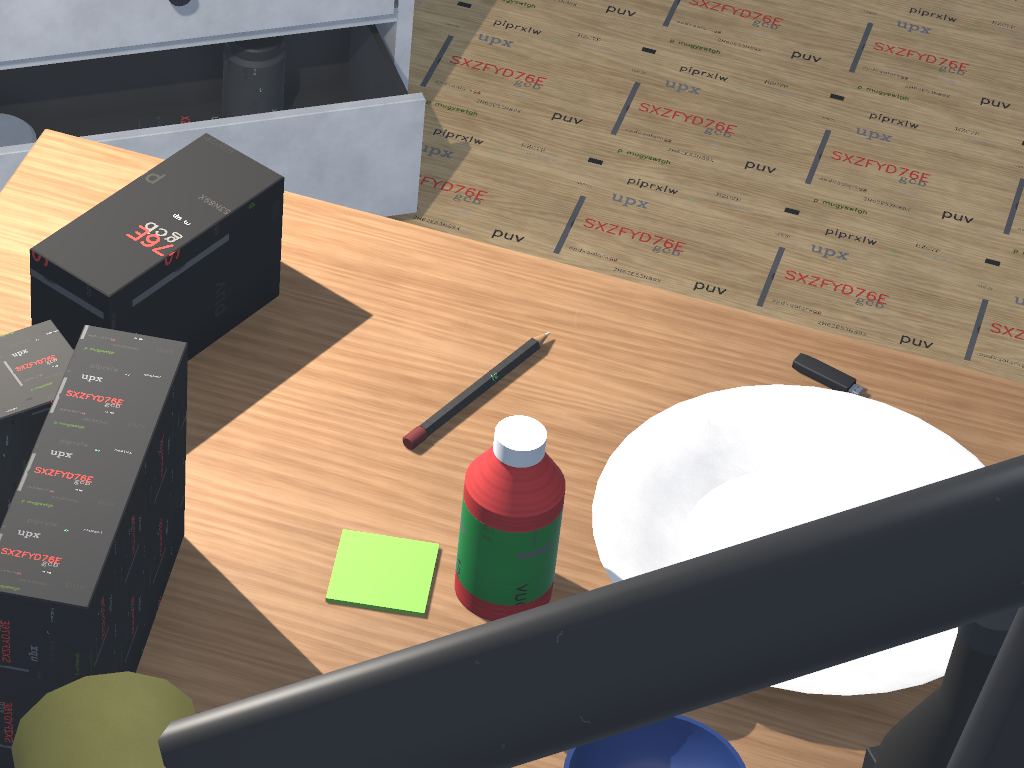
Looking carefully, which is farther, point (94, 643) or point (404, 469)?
point (404, 469)

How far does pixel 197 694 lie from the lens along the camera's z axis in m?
1.841

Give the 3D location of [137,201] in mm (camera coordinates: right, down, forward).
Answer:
(-234, -114, 2009)

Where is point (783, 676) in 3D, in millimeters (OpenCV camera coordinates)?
(97, 104, 1144)

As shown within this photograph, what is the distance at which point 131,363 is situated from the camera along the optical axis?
5.951ft

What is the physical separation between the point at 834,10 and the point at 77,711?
269.7 cm

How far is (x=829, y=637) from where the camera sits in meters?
1.135

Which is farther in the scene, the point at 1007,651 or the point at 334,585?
the point at 334,585

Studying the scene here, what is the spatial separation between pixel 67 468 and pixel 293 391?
31.3 cm

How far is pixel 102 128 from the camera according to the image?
3.417m

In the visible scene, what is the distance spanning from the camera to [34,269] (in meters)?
1.976

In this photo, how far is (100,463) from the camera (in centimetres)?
175.2

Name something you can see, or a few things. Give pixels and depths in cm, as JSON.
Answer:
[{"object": "bottle", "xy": [510, 523], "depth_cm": 184.9}, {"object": "pencil", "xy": [473, 392], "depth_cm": 203.9}]

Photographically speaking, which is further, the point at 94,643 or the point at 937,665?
the point at 937,665

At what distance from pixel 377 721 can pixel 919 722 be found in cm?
51.1

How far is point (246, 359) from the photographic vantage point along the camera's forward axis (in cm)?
205.8

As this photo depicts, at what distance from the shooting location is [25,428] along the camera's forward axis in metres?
1.874

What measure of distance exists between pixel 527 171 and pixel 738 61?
33.0 centimetres
